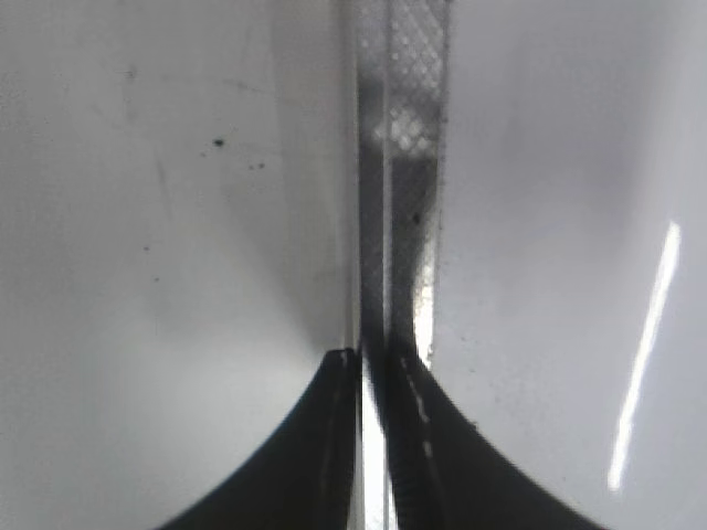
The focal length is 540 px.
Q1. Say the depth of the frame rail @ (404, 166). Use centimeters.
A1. approximately 10.2 centimeters

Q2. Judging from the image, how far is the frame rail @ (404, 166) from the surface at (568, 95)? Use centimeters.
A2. approximately 3.6 centimeters

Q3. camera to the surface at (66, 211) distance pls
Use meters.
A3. approximately 0.105 meters

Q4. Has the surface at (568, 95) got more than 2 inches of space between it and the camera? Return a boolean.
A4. true

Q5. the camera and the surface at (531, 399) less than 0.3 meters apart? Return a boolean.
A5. true

